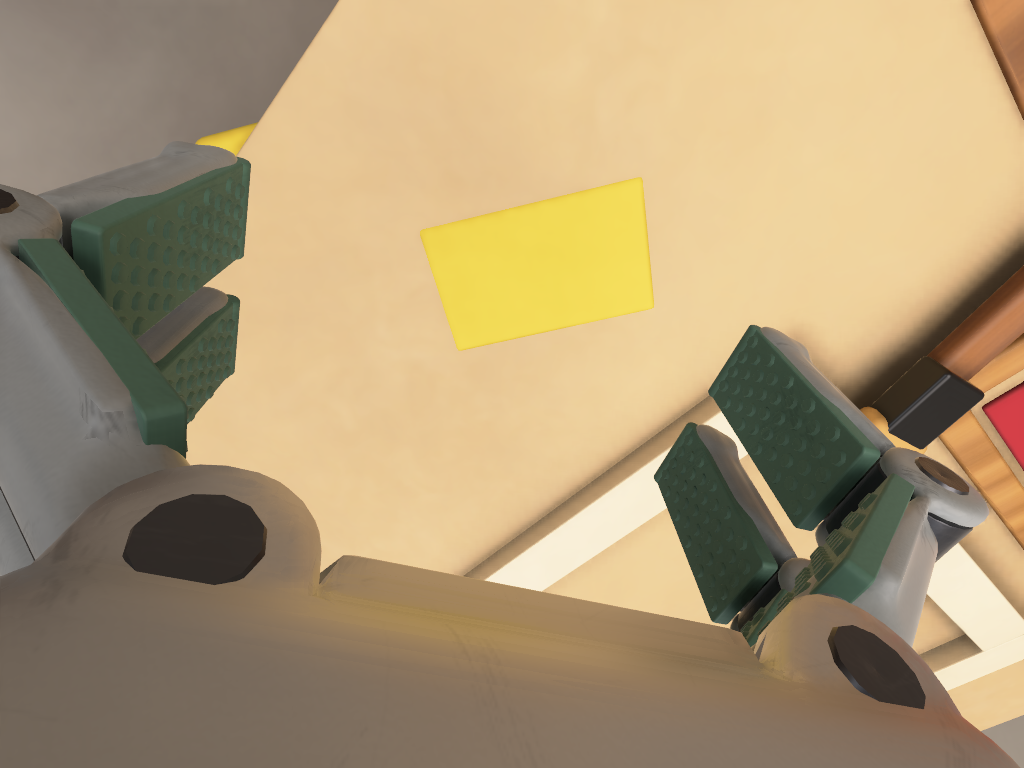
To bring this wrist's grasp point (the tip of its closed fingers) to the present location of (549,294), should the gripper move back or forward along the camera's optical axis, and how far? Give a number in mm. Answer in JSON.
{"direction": "forward", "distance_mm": 227}

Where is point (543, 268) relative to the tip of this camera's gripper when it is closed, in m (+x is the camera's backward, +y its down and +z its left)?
(-0.217, -0.065, -0.025)

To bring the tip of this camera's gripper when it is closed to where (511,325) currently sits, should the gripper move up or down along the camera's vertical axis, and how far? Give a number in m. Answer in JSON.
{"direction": "up", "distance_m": 0.031}

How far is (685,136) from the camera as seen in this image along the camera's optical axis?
30.7 cm

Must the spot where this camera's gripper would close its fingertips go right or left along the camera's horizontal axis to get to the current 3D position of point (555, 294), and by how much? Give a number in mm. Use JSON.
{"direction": "right", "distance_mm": 34}

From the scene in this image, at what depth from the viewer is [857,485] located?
9.5cm

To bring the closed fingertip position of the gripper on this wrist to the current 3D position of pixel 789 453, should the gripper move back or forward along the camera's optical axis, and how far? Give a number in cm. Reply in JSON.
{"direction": "back", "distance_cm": 2.4}

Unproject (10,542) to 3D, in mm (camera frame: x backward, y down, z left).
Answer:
(-68, 20, 63)

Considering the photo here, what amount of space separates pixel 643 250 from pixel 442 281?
0.129 meters

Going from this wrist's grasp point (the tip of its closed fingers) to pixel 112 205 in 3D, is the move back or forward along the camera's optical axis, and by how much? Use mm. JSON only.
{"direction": "back", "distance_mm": 56}

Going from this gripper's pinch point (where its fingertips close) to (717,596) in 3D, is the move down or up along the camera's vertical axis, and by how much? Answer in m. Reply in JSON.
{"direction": "down", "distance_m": 0.054}

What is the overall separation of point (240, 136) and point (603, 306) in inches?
9.33

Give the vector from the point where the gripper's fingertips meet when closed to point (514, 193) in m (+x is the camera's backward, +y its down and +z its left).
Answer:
(-0.192, -0.104, -0.007)

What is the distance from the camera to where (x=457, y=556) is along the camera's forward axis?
0.491 metres

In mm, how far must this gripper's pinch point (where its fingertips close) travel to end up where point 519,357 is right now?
253

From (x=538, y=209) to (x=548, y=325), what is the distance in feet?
0.256

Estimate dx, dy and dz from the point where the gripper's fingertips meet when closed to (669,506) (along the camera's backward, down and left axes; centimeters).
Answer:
(-1.2, 4.1, -4.6)

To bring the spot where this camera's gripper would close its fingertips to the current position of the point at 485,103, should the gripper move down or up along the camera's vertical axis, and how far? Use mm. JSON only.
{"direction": "up", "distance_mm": 144}

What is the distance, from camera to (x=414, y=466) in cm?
43.2

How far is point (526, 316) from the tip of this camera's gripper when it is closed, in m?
0.238
